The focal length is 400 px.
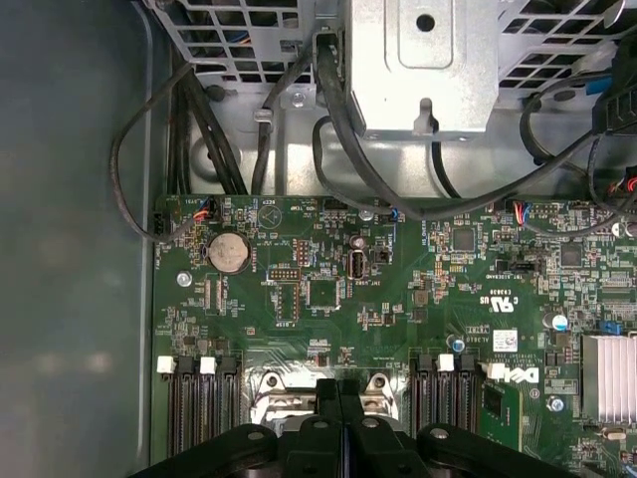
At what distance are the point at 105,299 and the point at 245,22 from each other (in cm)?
12.7

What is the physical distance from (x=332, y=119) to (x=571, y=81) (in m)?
0.140

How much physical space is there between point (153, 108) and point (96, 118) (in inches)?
2.06

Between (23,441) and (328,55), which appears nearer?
(23,441)

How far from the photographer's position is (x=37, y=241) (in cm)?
12.1

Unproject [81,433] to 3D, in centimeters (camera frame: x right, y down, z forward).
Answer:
(-8.8, 7.1, 14.6)

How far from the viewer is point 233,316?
205 millimetres

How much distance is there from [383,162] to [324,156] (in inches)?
1.31

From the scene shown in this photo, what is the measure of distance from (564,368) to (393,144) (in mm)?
151

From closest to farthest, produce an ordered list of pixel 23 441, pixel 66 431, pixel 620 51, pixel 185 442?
pixel 23 441, pixel 66 431, pixel 620 51, pixel 185 442

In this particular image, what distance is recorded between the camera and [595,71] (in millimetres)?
191

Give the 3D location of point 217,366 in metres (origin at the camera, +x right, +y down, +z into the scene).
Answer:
(-0.049, 0.061, 0.195)

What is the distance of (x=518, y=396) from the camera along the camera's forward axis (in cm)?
17.2

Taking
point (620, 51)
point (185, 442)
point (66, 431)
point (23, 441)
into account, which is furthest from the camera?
point (185, 442)

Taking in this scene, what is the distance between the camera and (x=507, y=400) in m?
0.178

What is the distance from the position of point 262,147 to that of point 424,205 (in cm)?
9.5

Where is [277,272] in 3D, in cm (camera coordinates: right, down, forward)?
(-2.0, 1.5, 20.6)

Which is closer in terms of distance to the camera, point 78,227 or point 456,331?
point 78,227

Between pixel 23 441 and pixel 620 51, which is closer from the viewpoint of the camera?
pixel 23 441

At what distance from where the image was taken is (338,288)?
20.7 cm

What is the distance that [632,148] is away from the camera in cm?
22.1

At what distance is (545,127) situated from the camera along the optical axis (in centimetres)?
22.5

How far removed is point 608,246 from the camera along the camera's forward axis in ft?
0.686
